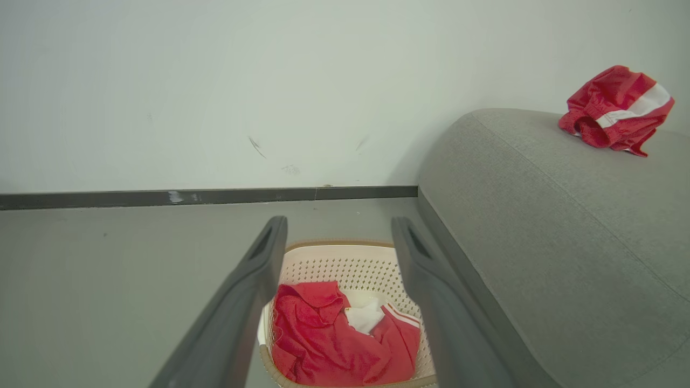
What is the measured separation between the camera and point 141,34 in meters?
0.42

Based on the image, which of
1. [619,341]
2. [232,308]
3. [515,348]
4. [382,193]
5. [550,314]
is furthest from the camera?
[382,193]

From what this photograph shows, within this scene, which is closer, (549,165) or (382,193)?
(549,165)

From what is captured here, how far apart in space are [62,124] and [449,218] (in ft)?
2.63

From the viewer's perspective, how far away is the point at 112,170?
0.56m

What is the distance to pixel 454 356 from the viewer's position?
5.7cm

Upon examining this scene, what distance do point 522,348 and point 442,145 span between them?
0.42m

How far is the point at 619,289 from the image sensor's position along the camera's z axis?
31.4 centimetres

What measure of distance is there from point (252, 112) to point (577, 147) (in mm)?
612

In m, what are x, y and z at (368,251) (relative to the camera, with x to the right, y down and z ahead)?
(0.044, 0.118, 0.482)

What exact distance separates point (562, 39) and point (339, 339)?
0.78 m

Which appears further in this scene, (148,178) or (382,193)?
(382,193)

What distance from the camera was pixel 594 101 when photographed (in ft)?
1.43

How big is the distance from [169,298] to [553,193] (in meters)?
0.68

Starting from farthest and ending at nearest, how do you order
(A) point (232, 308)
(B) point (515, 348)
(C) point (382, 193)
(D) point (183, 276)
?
(C) point (382, 193) > (D) point (183, 276) > (B) point (515, 348) > (A) point (232, 308)

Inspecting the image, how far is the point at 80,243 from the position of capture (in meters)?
0.53

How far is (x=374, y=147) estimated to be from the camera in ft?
2.24

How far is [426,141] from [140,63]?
63.6 centimetres

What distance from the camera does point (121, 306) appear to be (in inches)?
17.93

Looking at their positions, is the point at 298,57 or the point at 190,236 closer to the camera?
the point at 298,57

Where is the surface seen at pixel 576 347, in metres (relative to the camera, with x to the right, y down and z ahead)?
(0.322, 0.224, 0.351)

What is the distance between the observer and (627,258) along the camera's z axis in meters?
0.32

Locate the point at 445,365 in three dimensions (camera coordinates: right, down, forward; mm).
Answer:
(24, 42, 61)
